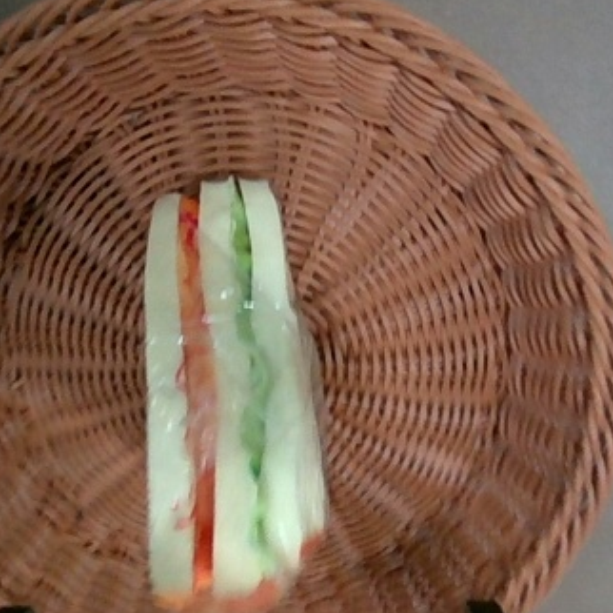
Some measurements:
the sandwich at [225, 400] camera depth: 22 centimetres
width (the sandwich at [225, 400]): 5 centimetres
